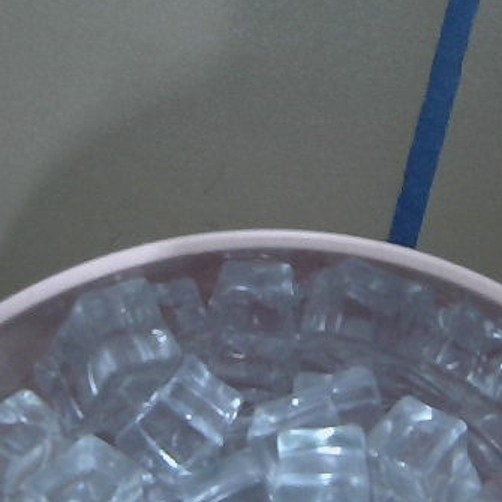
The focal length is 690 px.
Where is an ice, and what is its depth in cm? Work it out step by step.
Position in the image: (322, 498)
Endpoints: (274, 484), (367, 484)
Apparent size = 367 - 274 = 93 px
Actual size ≈ 2.3 cm
Distance = focal length × actual size / apparent size = 690 × 2.3 / 93 = 17.1 cm
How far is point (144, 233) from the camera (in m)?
0.232
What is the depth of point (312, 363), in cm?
18.1
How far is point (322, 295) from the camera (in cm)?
17.5
